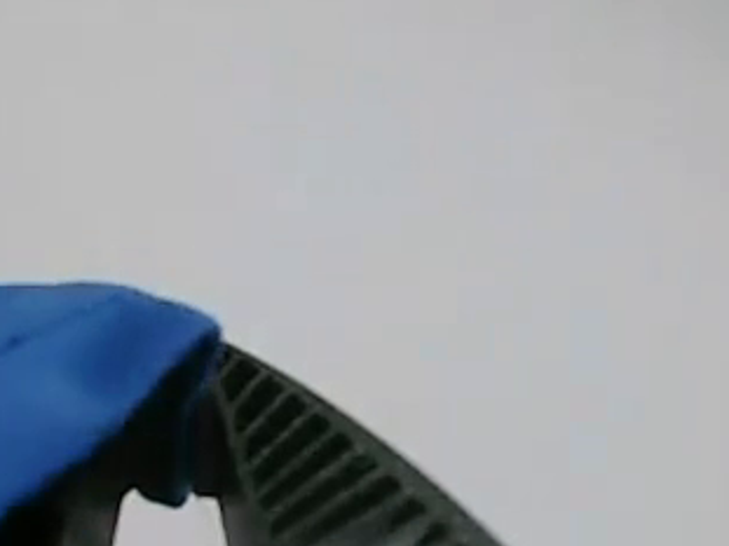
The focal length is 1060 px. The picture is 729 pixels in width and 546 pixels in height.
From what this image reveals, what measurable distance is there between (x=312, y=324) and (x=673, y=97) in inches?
8.33

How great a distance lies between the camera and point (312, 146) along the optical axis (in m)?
0.467

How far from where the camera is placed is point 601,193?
1.503 ft

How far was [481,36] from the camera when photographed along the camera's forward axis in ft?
1.720

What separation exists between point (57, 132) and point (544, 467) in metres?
0.253

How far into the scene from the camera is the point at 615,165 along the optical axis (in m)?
0.469

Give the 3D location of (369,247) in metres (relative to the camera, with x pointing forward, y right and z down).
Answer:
(0.431, 0.002, -0.010)

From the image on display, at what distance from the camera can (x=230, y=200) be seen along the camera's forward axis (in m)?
0.443

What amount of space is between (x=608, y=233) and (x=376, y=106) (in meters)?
0.118

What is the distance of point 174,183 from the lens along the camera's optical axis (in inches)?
17.62

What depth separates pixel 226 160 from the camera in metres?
0.459

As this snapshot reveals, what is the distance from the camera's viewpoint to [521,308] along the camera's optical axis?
41.6 cm

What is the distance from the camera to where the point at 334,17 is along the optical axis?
0.529 metres

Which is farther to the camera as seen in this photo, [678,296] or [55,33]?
[55,33]

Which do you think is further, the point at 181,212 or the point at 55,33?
the point at 55,33

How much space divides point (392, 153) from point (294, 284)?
0.087 metres

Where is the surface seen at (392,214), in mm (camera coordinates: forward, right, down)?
(444, 12, -24)

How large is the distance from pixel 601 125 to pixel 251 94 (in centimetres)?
15.8

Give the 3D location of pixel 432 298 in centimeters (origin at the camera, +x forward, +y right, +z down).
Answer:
(41.6, 2.6, 1.0)

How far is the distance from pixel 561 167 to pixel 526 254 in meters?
0.054
